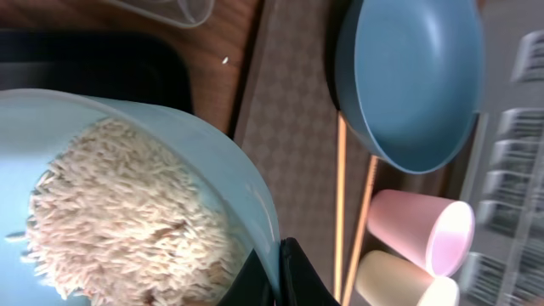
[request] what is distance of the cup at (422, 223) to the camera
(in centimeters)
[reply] ~25.4 centimeters.
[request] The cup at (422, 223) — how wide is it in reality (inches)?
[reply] ~2.6 inches.
